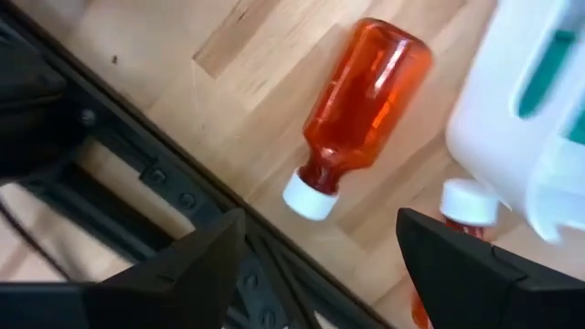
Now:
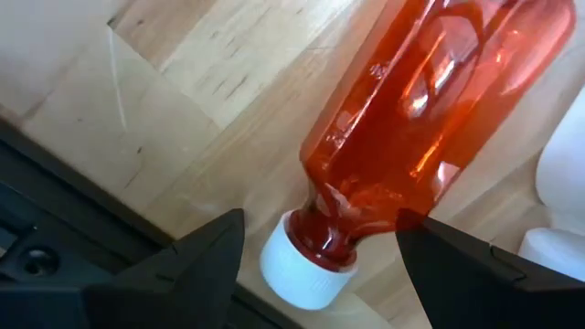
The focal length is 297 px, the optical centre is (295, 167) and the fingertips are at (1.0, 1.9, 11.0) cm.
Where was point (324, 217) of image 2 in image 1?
[318, 164]
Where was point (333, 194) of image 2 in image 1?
[321, 149]
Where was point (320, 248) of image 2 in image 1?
[317, 182]
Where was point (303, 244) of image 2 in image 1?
[308, 181]
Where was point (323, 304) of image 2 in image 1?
[321, 217]
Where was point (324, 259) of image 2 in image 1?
[320, 188]
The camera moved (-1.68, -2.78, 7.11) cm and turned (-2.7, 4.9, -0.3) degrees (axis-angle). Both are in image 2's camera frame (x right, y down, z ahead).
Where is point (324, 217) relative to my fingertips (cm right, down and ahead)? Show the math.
Same point in image 1: (318, 164)
Lens distortion: small
Without the rotation = (318, 164) rotated by (2.7, -4.9, 0.3) degrees = (293, 150)
Disparity in y = 150 - 217 = -67 px
Pixels from centre = 150 - 167 = -17 px
Depth = (focal length * move down - pixels from centre * move ahead) / disparity = (297 * (-2.78) - (-17) * 7.11) / (-67) = (-825.66 - (-120.87)) / (-67) = -704.79 / (-67) = 10.5 cm
Right of the camera = (x - centre x) * depth / focal length = (324 - 295) * 10.5 / 297 = 1.0 cm
Down from the camera = (y - centre y) * depth / focal length = (217 - 167) * 10.5 / 297 = 1.8 cm
Offset = (right, down, depth) - fingertips = (1.0, 1.8, 10.5) - (1.0, 1.9, 11.0) = (0.0, -0.1, -0.5) cm
Is that point where the fingertips would close? yes
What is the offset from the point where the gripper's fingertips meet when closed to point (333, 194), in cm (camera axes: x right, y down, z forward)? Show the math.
Same point in image 1: (321, 149)
Lens distortion: small
Without the rotation = (321, 149) rotated by (2.7, -4.9, 0.3) degrees = (296, 135)
Disparity in y = 135 - 194 = -59 px
Pixels from centre = 135 - 167 = -32 px
Depth = (focal length * move down - pixels from centre * move ahead) / disparity = (297 * (-2.78) - (-32) * 7.11) / (-59) = (-825.66 - (-227.52)) / (-59) = -598.14 / (-59) = 10.1 cm
Right of the camera = (x - centre x) * depth / focal length = (333 - 295) * 10.1 / 297 = 1.3 cm
Down from the camera = (y - centre y) * depth / focal length = (194 - 167) * 10.1 / 297 = 0.9 cm
Offset = (right, down, depth) - fingertips = (1.3, 0.9, 10.1) - (1.0, 1.9, 11.0) = (0.3, -1.0, -0.9) cm
Is that point where the fingertips would close? maybe
